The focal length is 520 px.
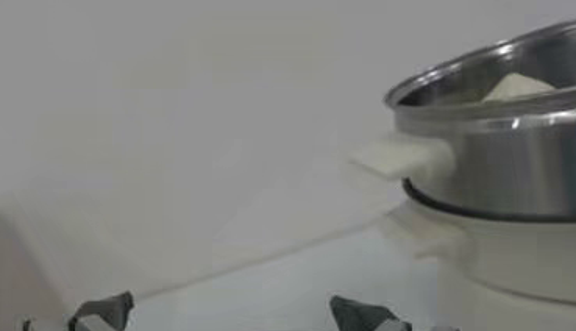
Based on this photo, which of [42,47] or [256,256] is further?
[256,256]

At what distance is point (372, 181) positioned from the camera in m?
0.75

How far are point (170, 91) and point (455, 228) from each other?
44.6 centimetres

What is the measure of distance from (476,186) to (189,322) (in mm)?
424

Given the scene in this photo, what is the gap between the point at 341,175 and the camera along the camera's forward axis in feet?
2.43

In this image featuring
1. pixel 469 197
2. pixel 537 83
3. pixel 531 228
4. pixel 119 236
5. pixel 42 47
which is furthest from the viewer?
pixel 119 236

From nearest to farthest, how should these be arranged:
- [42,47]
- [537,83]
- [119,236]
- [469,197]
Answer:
[469,197] → [537,83] → [42,47] → [119,236]

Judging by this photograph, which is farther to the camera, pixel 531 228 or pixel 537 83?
pixel 537 83

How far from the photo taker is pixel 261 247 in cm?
74.6

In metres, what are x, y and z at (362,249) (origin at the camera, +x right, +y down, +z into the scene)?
(0.096, 0.111, 0.697)

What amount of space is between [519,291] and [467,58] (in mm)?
237

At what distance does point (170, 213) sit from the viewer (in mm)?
717

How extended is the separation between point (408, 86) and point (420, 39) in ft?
0.94

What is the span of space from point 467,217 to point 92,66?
0.52m

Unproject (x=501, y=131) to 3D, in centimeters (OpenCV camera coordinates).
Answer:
(11.7, -1.8, 30.3)

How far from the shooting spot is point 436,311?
1.724 feet

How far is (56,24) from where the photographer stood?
2.108ft

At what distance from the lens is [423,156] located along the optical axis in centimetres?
33.6

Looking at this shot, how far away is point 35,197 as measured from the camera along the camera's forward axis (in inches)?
27.01

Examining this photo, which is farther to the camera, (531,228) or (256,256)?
(256,256)

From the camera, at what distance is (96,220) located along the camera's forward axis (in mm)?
706

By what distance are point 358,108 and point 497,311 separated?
406 mm

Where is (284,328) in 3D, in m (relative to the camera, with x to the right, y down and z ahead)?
(-0.005, 0.180, 0.566)
